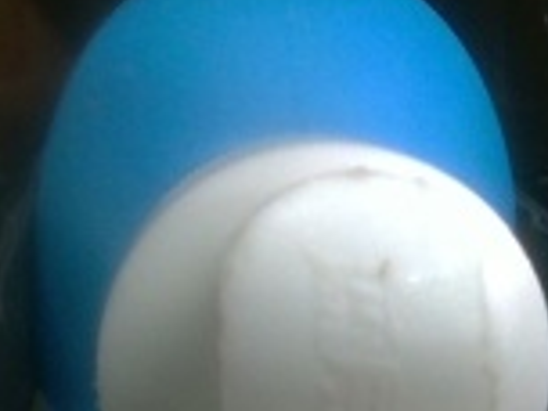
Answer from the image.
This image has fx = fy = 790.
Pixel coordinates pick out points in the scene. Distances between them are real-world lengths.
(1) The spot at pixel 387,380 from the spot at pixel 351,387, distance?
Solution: 3 mm
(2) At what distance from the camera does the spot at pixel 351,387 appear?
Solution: 62 mm
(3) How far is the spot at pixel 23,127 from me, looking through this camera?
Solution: 163 mm
